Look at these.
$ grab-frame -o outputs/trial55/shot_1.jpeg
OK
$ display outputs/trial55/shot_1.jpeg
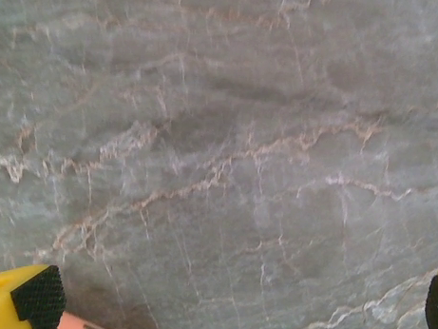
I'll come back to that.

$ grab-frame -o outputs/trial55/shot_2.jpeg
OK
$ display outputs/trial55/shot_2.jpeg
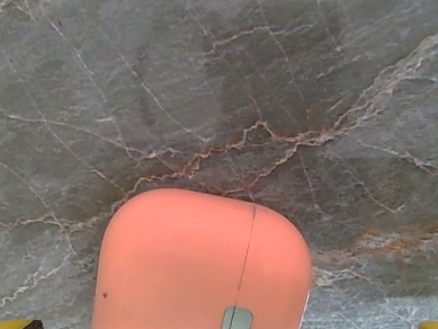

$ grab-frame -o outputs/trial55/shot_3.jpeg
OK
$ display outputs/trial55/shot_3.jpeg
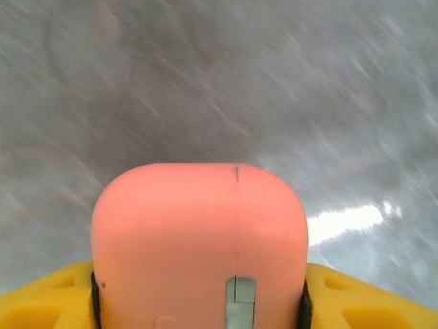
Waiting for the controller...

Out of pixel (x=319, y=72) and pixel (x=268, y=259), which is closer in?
It's pixel (x=268, y=259).

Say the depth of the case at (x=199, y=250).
The camera is 7.0 cm from the case at (x=199, y=250).

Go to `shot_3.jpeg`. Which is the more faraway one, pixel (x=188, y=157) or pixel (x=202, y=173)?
My answer is pixel (x=188, y=157).

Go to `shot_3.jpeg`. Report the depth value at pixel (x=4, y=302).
Approximately 6.8 cm.

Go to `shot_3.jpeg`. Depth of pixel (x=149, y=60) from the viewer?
11.2 cm, roughly.

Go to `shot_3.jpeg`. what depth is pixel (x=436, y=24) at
Its depth is about 12.1 cm.

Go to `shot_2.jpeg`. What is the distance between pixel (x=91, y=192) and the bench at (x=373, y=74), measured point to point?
~6.8 cm

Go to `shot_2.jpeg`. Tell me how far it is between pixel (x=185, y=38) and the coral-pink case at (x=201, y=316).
Just about 5.8 cm.

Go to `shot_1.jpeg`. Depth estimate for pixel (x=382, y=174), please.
Maybe 14.0 cm.

